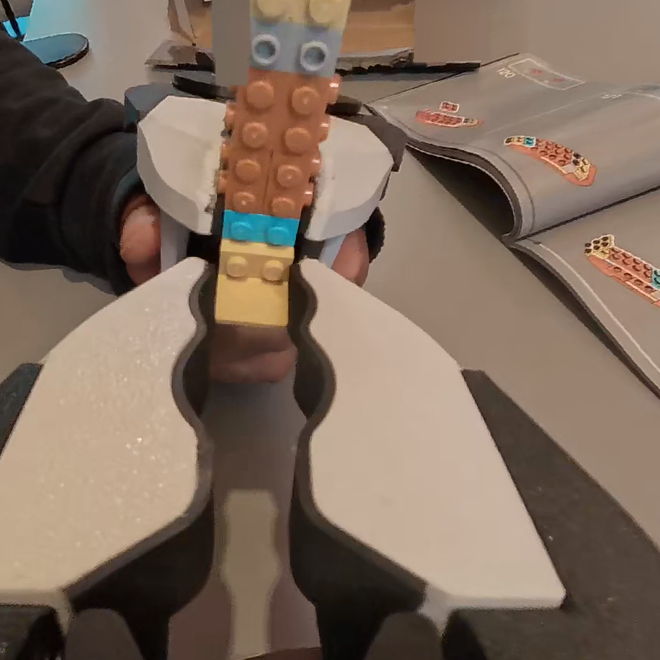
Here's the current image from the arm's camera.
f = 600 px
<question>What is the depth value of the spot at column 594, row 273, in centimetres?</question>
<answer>Roughly 29.5 centimetres.</answer>
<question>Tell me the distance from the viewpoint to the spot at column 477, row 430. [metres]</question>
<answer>The camera is 0.088 metres from the spot at column 477, row 430.</answer>
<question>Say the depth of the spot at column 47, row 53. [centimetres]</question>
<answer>It's roughly 48.8 centimetres from the lens.</answer>
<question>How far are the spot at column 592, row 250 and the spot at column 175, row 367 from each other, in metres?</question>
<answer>approx 0.260 metres</answer>
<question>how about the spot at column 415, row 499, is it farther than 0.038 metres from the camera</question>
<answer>Yes.</answer>
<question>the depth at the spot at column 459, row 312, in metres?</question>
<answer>It's 0.298 metres away.</answer>
